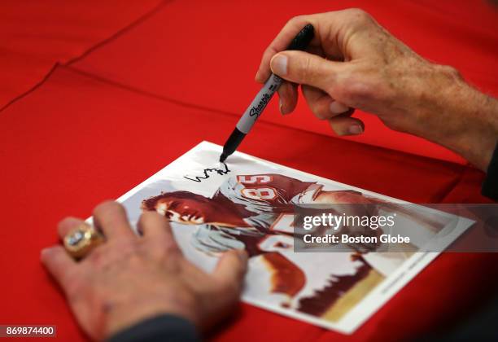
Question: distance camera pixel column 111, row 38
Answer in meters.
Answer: 1.102 m

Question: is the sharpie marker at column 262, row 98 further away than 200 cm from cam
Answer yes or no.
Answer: no

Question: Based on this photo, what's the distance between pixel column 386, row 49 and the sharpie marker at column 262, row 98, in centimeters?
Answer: 11.8 cm

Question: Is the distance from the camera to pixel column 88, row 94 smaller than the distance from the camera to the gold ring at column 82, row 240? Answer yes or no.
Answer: no

